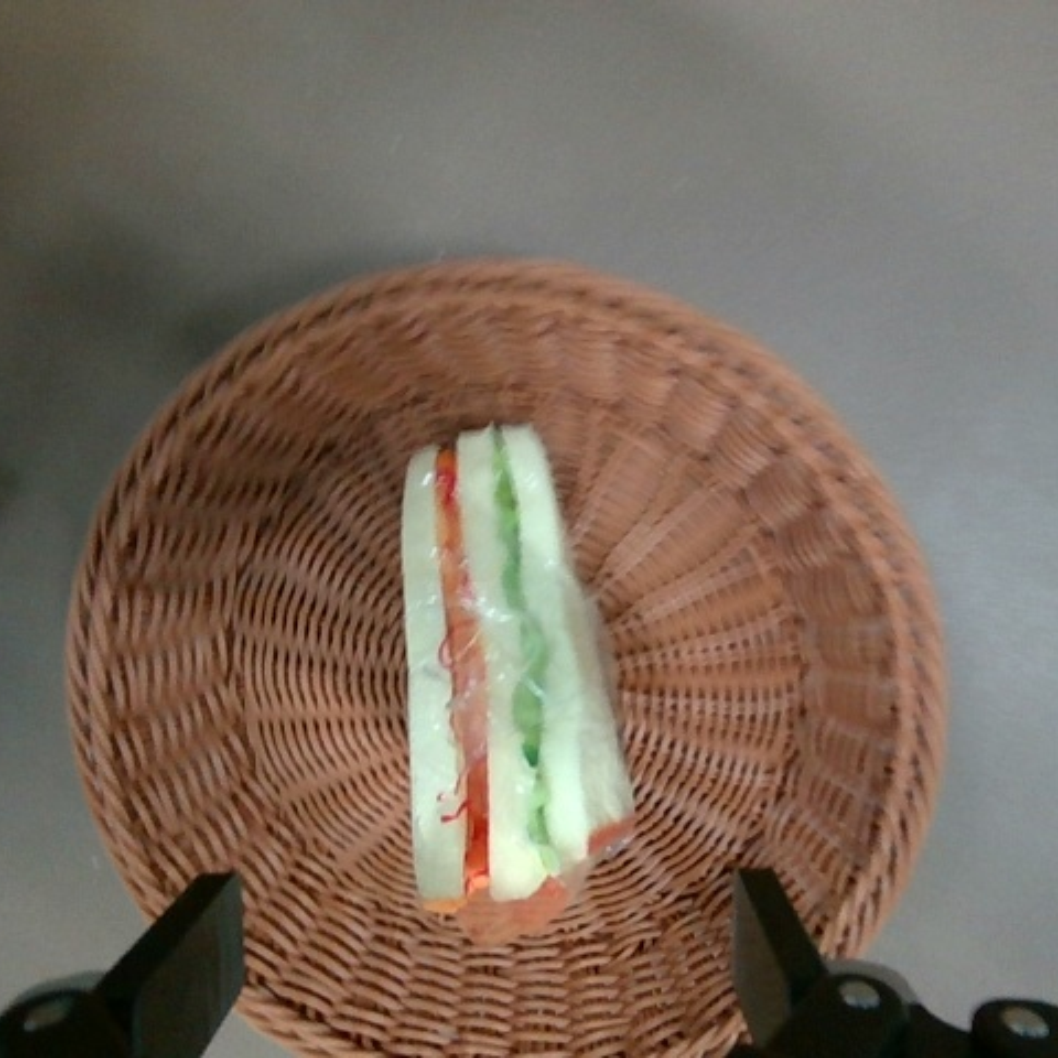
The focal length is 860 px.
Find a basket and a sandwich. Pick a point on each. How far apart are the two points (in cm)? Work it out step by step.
Basket: pixel (748, 563), depth ~ 31.0 cm
Sandwich: pixel (519, 776), depth ~ 22.1 cm
Difference across the image ~ 9.1 cm
Depth difference = 31.0 - 22.1 = 8.9 cm
Total distance = sqrt(difference across the image**2 + depth difference**2) = sqrt(9.1**2 + 8.9**2) = 12.7 cm
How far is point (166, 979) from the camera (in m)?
0.115
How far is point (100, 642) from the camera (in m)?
0.277
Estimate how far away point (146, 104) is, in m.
0.305
